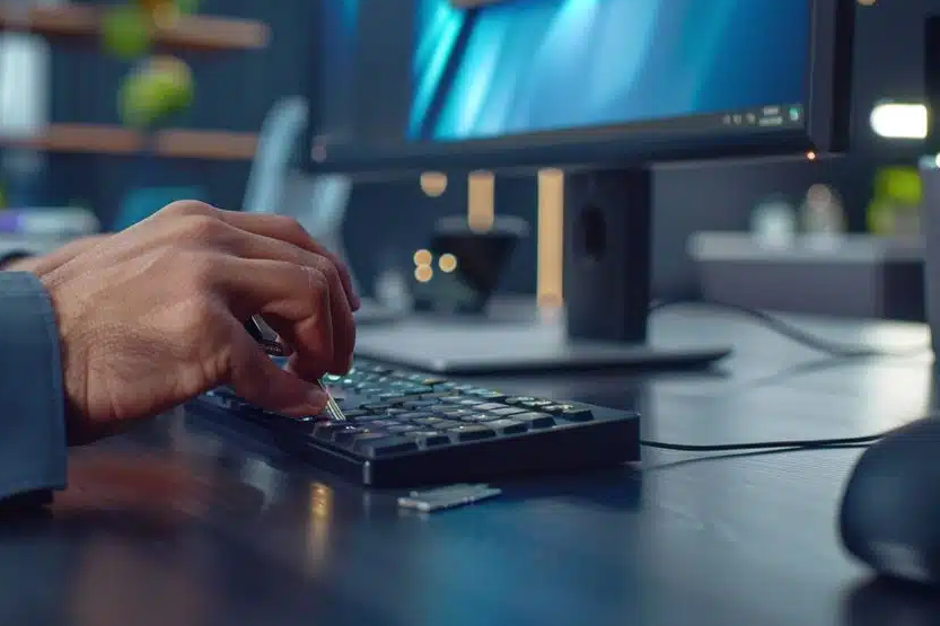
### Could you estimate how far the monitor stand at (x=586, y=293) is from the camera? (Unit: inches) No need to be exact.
50 in

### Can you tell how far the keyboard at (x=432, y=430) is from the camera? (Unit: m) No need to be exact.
0.86 m

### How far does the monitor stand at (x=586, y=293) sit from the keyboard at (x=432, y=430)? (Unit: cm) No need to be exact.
44 cm

